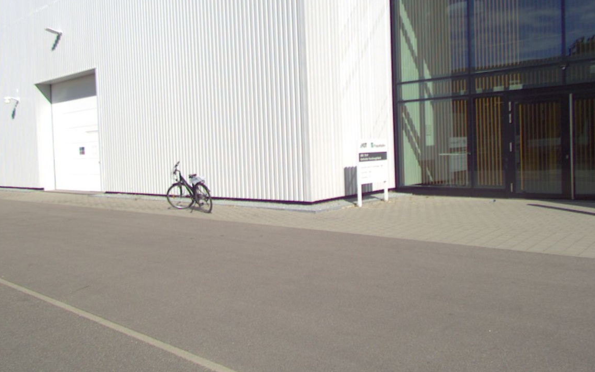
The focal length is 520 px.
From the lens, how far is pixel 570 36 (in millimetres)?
11687

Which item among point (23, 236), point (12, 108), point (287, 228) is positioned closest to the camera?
point (287, 228)

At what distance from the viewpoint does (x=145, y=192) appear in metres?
16.0

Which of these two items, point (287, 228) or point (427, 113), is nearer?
point (287, 228)

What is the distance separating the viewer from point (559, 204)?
36.5 feet

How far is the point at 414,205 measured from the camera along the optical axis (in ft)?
38.3

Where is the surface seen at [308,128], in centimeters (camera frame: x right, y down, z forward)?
(24, -127, 1168)

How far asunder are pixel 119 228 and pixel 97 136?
8.44 meters

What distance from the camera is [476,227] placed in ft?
28.1

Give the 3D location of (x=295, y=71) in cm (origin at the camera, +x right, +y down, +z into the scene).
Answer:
(-4, -255, 1178)

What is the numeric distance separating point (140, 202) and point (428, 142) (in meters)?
8.86

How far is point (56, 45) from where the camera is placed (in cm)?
1901

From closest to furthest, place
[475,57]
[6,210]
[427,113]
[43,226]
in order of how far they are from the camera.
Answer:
[43,226] < [475,57] < [6,210] < [427,113]

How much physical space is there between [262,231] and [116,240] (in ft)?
8.24

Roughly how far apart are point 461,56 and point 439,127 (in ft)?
12.7

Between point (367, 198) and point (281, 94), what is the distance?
328cm

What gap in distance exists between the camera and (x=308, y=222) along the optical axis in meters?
9.74

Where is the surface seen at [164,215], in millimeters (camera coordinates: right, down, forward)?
(-3087, 651, 11799)

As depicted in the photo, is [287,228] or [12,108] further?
[12,108]

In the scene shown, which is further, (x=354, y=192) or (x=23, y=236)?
(x=354, y=192)

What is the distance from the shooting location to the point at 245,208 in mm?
12146

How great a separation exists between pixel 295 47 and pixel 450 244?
6235 millimetres

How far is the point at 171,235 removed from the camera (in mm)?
9098
